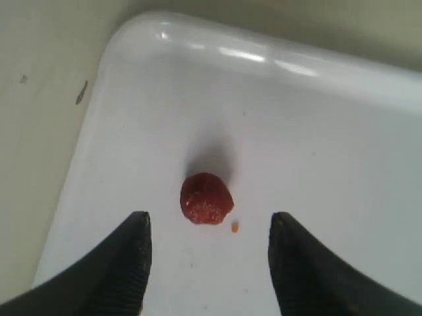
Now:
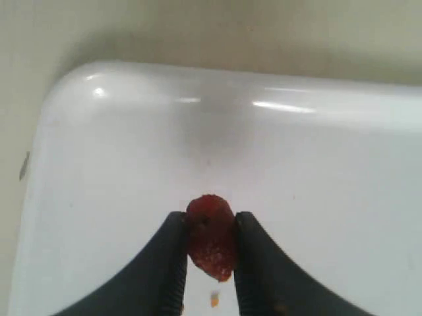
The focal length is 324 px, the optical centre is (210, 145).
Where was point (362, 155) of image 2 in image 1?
[373, 128]
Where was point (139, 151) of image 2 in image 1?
[186, 96]
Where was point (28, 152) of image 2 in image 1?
[87, 82]
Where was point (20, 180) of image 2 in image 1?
[76, 105]
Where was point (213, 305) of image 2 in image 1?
[234, 230]
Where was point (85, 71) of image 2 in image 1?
[150, 18]
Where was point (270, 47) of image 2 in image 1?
[309, 25]
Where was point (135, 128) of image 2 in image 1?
[184, 75]
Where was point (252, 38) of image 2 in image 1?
[295, 15]
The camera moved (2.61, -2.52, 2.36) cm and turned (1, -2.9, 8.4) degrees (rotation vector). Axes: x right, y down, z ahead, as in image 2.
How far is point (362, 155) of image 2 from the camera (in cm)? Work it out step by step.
Match in image 1: (373, 128)
Lens distortion: small
With the camera's turn undone = (373, 128) rotated by (-1, 2.9, -8.4) degrees = (390, 108)
Parallax in y = 108 - 155 = -47 px
Pixels from centre = 108 - 145 = -37 px
Depth = (focal length * move down - pixels from centre * move ahead) / parallax = (324 * (-2.52) - (-37) * 2.36) / (-47) = (-816.48 - (-87.32)) / (-47) = -729.16 / (-47) = 15.5 cm
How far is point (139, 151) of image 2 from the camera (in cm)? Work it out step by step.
Match in image 1: (186, 96)
Lens distortion: small
With the camera's turn undone = (186, 96) rotated by (-1, 2.9, -8.4) degrees = (196, 105)
Parallax in x = 196 - 139 = 57 px
Pixels from centre = 196 - 210 = -14 px
Depth = (focal length * move right - pixels from centre * move ahead) / parallax = (324 * 2.61 - (-14) * 2.36) / 57 = (845.64 - (-33.04)) / 57 = 878.68 / 57 = 15.4 cm
